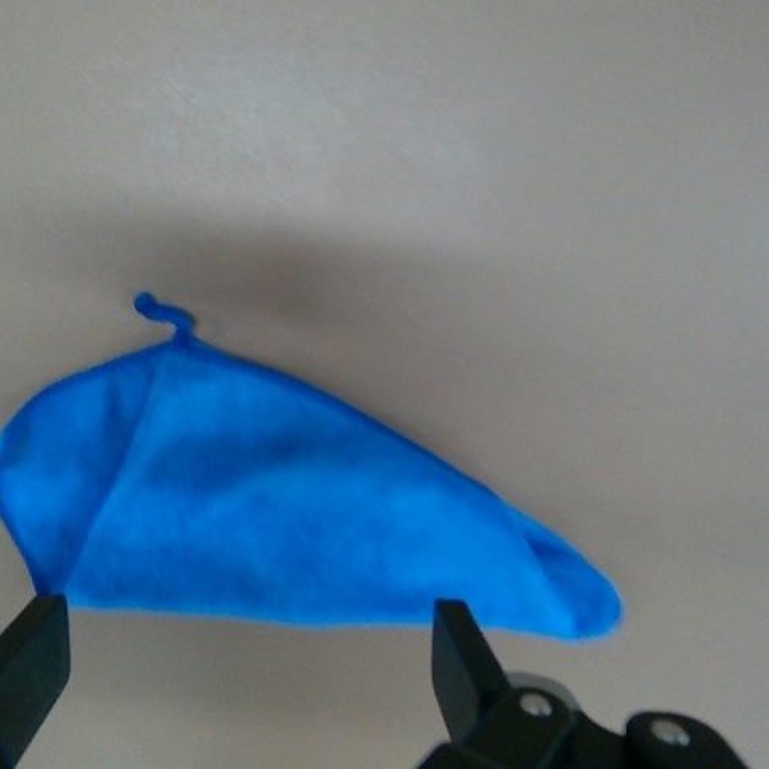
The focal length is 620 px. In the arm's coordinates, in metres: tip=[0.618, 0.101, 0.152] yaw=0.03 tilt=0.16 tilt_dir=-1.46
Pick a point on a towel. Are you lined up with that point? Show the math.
Towel: at (295, 513)
Spot straight below the gripper: (267, 426)
Offset right in the picture ≈ 0.013 m
Offset up in the picture ≈ -0.049 m
Picture right, in the arm's axes = (cos(yaw), sin(yaw)) = (cos(0.03), sin(0.03)) = (1.000, 0.030)
Picture up, in the arm's axes = (-sin(yaw), cos(yaw)) = (-0.030, 1.000)
Move = offset right × picture right + offset up × picture up = 0.013 × (1.000, 0.030) + (-0.049) × (-0.030, 1.000) = (0.014, -0.049) m
New position = tip + move = (0.618, 0.101) + (0.014, -0.049) = (0.632, 0.052) m
Distance to move = √(0.014² + (-0.049)²) = 0.051 m
Lined up (within 0.02 m)? 0.051 ≥ 0.02, so no
